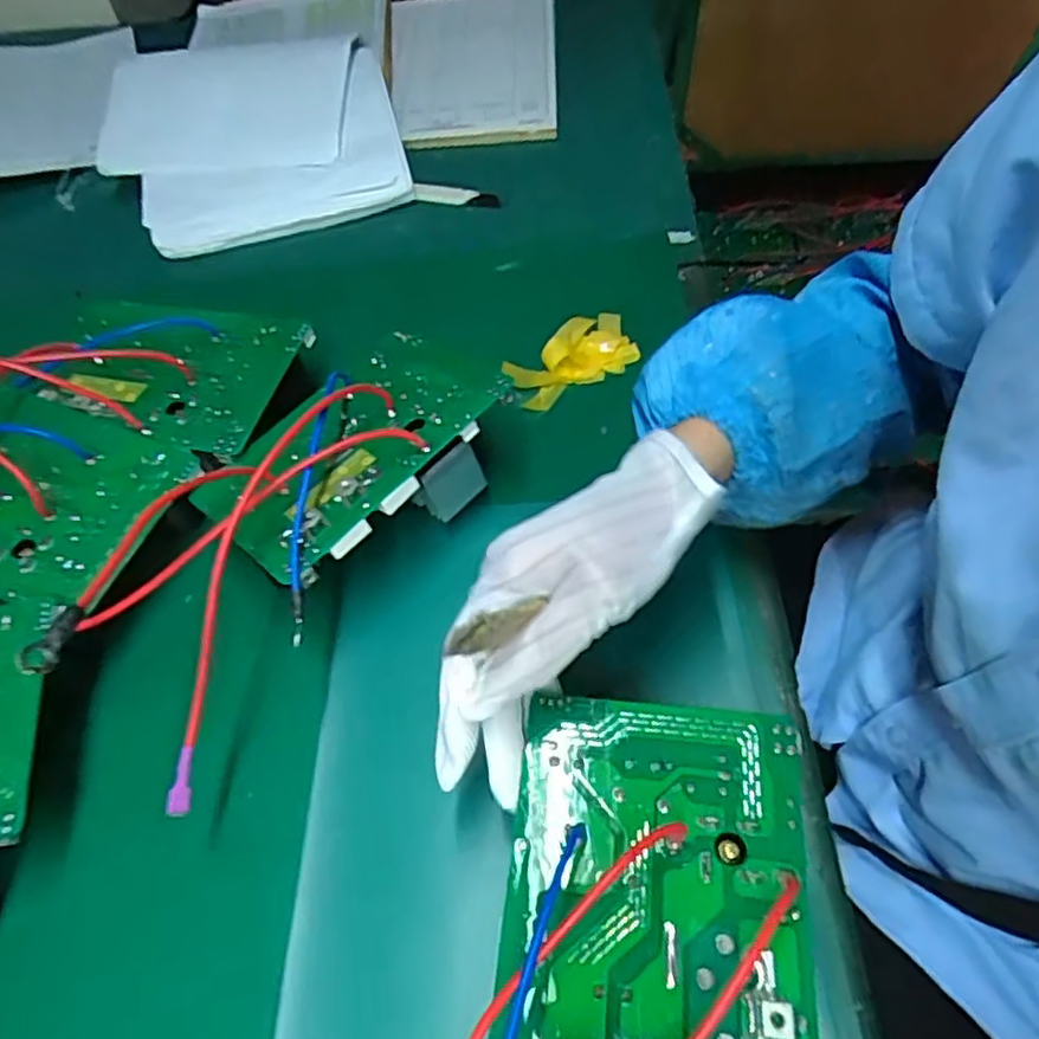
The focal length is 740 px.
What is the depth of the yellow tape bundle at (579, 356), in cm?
49.6
